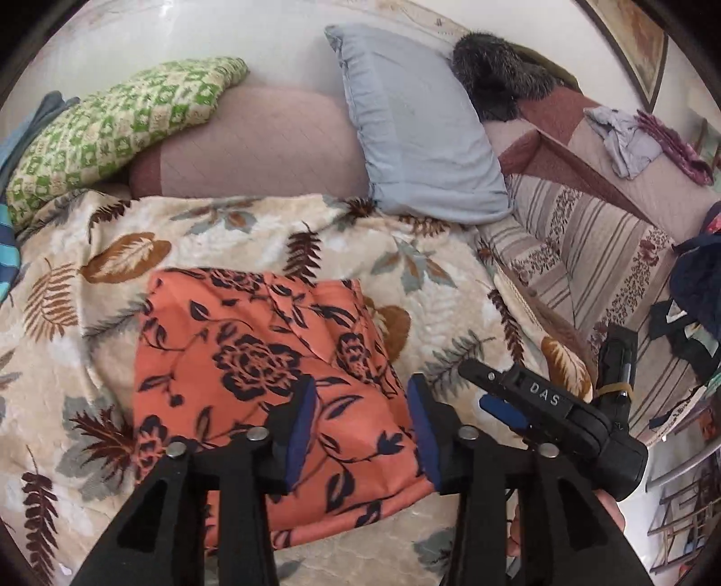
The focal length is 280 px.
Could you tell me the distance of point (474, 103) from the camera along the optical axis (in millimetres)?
585

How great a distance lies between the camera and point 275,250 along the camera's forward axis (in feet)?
1.228

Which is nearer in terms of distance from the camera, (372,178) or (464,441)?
(464,441)

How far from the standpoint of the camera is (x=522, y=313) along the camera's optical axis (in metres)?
0.443

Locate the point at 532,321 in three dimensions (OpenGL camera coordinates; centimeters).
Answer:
(32.7, -2.1, -44.8)

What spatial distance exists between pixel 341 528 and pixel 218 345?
0.179 meters

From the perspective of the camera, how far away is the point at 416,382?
0.375ft

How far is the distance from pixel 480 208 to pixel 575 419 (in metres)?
0.520

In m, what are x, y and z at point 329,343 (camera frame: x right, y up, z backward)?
(-0.029, -0.031, -0.260)

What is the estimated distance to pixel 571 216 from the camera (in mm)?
487

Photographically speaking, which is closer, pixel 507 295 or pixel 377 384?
pixel 377 384

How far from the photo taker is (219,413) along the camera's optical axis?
0.558ft

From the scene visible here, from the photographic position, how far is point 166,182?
0.407 meters

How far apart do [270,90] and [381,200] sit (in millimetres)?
390

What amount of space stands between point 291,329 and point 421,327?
0.187 metres

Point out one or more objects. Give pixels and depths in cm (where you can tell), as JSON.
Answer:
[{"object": "pink bolster", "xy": [253, 144], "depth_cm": 43.6}, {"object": "blue-gray pillow", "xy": [418, 131], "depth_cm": 44.1}, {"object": "fluffy leaf blanket", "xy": [216, 235], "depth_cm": 37.5}, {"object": "green checked pillow", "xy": [112, 131]}]

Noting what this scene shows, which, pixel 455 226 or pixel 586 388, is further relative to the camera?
pixel 455 226

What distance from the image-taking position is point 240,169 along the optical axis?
1.495 feet
